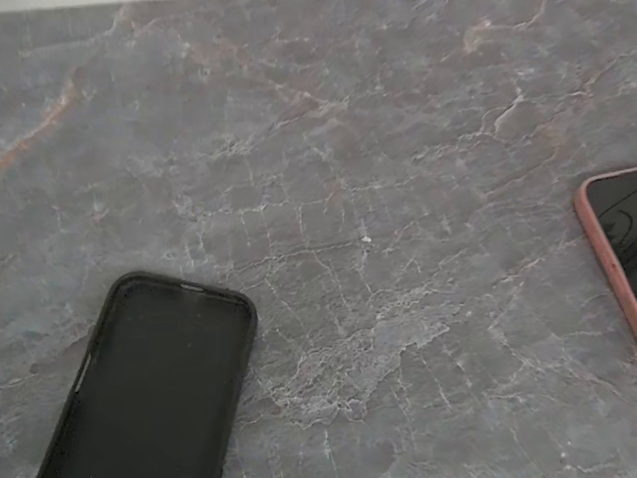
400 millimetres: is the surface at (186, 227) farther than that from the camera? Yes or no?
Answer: no
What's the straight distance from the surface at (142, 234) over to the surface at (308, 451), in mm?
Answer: In the real scene, the surface at (142, 234) and the surface at (308, 451) are separated by 140 millimetres, point to point.
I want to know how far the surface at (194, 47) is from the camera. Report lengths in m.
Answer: From where the picture was taken, the surface at (194, 47) is about 0.38 metres away.
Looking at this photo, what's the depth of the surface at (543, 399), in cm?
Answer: The surface at (543, 399) is at a depth of 27 centimetres.
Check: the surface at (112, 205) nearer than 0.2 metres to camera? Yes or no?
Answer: no
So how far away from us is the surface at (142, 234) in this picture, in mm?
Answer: The surface at (142, 234) is at a depth of 310 millimetres.
